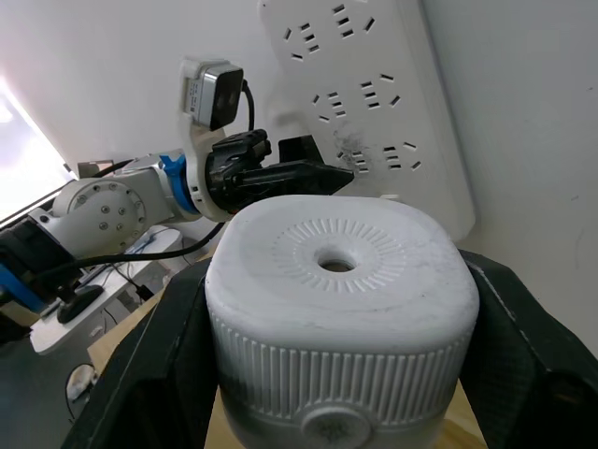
Prompt: What's the camera depth reading for pixel <123, 183>?
Response: 27.0 centimetres.

Prompt: What is the depth value of pixel <102, 238>?
Response: Maybe 26.4 centimetres.

Prompt: At what distance from the camera does pixel <407, 301> appear?
Response: 6.7 centimetres from the camera.

